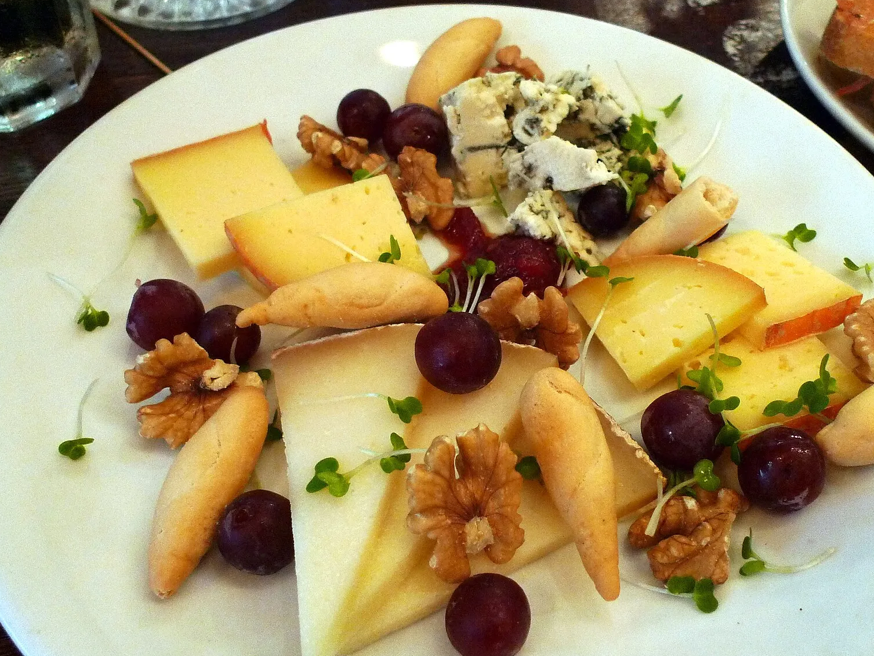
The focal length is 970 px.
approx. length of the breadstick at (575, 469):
5.3 centimetres
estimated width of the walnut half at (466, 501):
2.4 centimetres
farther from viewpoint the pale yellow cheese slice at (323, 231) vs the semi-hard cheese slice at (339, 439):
the pale yellow cheese slice
